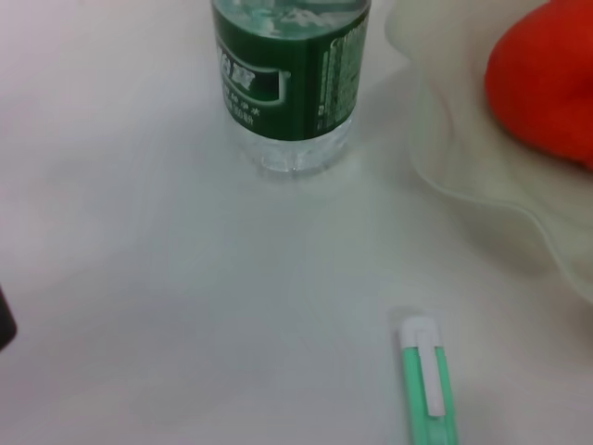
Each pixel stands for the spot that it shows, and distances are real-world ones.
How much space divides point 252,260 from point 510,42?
14.6 centimetres

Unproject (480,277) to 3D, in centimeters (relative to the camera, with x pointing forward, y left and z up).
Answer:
(23.5, -7.4, -2.3)

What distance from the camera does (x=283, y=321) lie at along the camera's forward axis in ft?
0.733

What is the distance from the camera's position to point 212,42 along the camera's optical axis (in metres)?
0.304

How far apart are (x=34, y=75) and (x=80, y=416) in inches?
6.95

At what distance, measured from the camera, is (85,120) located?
0.273 m

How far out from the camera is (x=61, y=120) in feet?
0.896

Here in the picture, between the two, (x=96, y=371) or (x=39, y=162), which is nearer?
(x=96, y=371)

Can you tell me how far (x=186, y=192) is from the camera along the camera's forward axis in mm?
254

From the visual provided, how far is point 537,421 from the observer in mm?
206

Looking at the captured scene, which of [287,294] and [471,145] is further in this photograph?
[471,145]

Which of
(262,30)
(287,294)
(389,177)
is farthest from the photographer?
(389,177)

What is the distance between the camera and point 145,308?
22.5 centimetres

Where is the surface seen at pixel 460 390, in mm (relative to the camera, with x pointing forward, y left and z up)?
(211, -59, -62)

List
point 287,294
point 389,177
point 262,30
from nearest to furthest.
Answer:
point 262,30, point 287,294, point 389,177

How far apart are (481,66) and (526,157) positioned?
51mm

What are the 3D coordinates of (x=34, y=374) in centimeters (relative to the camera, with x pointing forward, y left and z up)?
(21.0, 9.9, -5.6)

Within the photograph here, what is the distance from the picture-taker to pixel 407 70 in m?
0.297

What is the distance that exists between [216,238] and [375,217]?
7.1 cm

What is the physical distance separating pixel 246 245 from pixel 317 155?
0.051 meters

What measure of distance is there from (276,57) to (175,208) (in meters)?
0.087

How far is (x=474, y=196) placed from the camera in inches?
10.02

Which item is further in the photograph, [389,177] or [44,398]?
[389,177]
